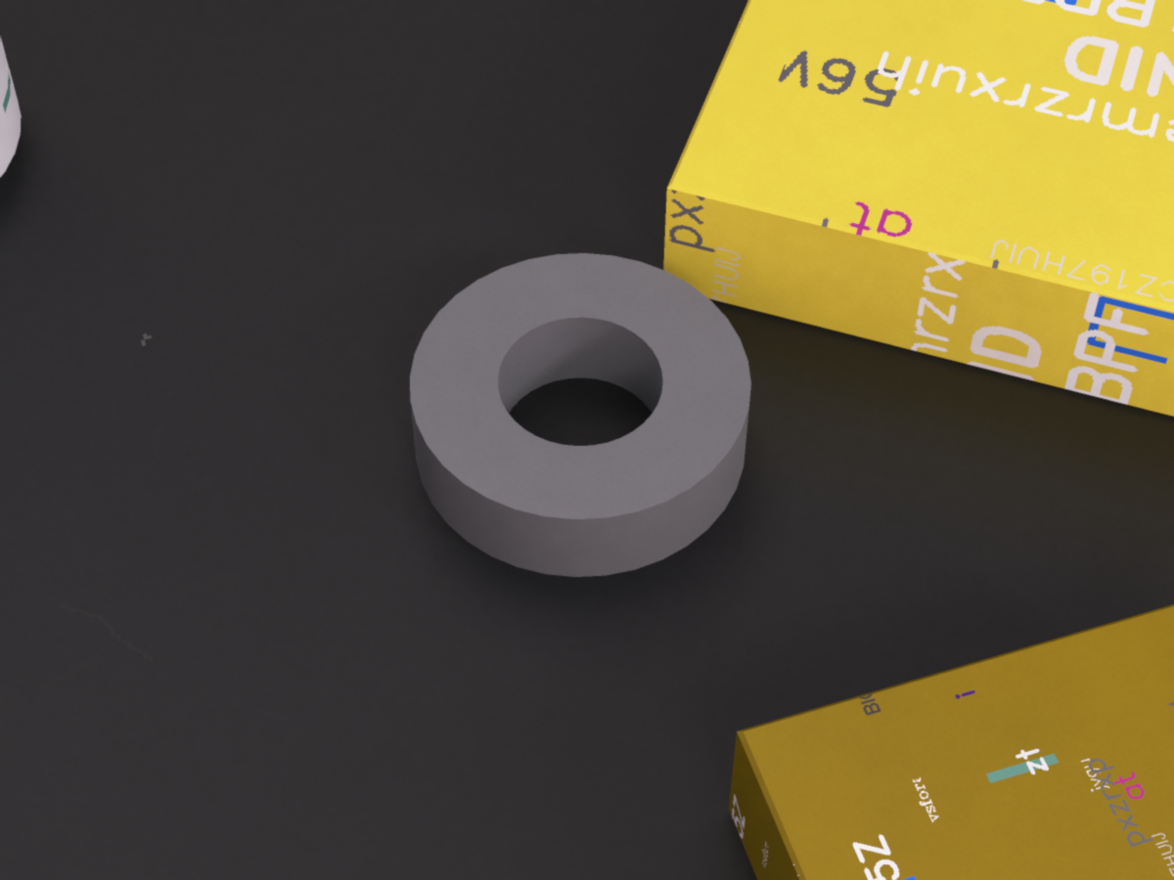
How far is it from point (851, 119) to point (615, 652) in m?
0.12

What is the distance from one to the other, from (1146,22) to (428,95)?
0.518 feet

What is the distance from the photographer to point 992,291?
45.5 cm

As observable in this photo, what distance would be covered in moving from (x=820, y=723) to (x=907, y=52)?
163 millimetres

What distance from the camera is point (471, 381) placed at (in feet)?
1.47

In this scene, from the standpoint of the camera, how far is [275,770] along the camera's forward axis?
0.42 m

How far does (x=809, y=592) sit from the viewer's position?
1.445ft

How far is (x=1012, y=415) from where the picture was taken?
0.47 meters

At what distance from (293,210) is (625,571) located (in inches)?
4.64

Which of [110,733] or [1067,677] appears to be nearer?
[1067,677]

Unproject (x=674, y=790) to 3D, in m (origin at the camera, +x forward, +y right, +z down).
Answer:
(0.415, 0.016, 0.063)

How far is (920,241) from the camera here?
1.486 feet

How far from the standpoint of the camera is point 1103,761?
0.39 meters

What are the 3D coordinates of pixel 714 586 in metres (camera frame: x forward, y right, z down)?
(0.441, 0.024, 0.028)

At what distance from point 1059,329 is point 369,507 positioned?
14.0 centimetres

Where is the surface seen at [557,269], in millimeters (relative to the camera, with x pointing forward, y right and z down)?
(465, -6, -34)

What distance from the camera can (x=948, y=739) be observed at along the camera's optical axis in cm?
38.8

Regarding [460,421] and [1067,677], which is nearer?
[1067,677]

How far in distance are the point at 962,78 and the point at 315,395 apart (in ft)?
0.49

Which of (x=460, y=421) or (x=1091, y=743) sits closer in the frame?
(x=1091, y=743)

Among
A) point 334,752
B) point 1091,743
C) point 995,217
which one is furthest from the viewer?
point 995,217

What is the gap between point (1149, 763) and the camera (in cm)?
38.5

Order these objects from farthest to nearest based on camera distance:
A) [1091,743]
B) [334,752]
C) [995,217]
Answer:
[995,217]
[334,752]
[1091,743]
